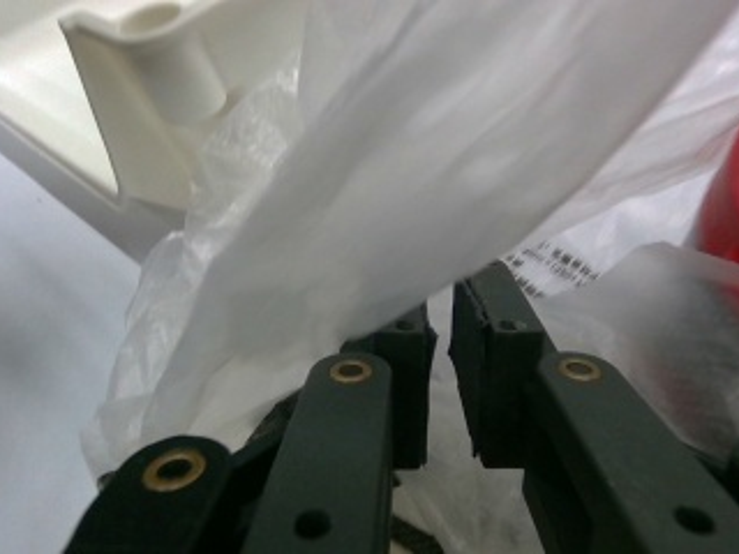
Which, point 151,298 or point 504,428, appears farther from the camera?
point 151,298

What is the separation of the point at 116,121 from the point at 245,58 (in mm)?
42

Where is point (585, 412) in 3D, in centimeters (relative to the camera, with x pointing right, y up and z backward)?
(2.6, -1.6, -5.9)

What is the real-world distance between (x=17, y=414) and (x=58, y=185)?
0.116m

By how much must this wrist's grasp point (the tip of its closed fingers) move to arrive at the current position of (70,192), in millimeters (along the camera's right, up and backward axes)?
(-149, 44, -119)

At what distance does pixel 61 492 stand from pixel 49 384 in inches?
1.50

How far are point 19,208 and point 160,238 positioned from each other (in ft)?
0.277

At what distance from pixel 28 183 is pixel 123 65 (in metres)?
0.146

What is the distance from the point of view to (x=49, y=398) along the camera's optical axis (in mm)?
162

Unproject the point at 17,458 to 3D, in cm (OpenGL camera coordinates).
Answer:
(-10.1, -5.2, -15.2)

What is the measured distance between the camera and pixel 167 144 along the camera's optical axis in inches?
6.32

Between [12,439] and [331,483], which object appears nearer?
[331,483]

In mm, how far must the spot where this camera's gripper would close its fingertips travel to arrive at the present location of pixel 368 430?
57

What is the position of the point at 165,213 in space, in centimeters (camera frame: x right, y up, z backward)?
(-8.0, 2.5, -20.5)

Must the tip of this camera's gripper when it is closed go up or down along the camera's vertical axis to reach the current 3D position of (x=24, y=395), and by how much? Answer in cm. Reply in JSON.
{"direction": "down", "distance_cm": 3.1}

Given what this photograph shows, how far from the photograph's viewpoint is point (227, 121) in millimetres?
146

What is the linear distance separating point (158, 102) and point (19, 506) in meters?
0.115

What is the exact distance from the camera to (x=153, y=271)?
18.3 cm

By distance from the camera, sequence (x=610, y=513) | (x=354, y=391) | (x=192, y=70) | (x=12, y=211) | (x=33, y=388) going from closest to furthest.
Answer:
(x=610, y=513), (x=354, y=391), (x=192, y=70), (x=33, y=388), (x=12, y=211)

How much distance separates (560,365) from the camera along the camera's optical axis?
68 mm

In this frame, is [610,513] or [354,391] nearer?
[610,513]

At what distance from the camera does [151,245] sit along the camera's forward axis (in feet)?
0.642

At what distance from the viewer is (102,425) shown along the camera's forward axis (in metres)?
0.144

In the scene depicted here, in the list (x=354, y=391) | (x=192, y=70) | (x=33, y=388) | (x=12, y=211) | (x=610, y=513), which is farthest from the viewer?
(x=12, y=211)

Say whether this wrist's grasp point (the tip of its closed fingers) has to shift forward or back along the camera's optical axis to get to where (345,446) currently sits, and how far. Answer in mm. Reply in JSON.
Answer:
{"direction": "back", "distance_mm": 55}

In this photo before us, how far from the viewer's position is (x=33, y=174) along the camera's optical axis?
0.247 meters

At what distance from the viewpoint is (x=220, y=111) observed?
14.6 cm
